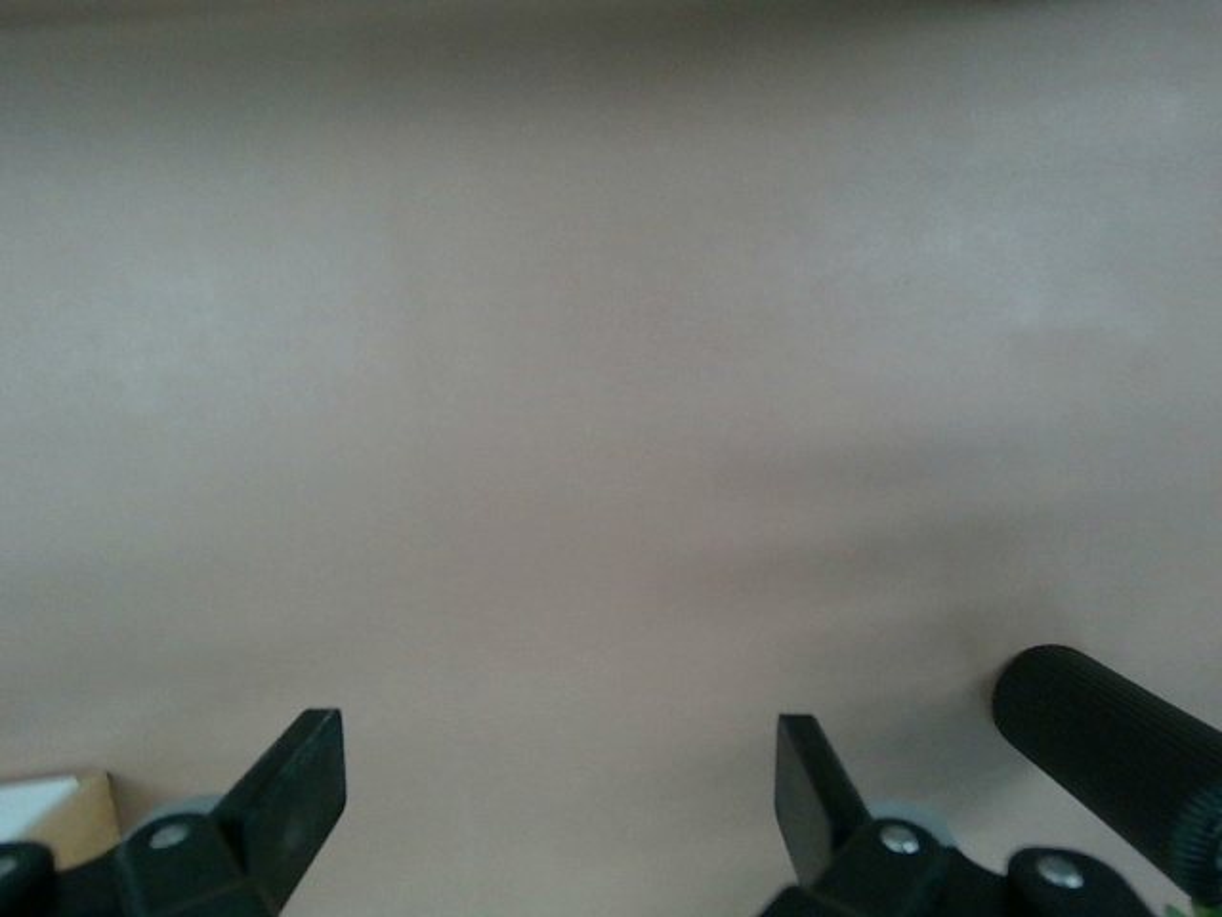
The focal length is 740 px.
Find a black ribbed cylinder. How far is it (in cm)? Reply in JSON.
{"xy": [1138, 763], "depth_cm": 46.0}
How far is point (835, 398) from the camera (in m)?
0.573
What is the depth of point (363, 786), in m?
0.582
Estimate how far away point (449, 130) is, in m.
0.526
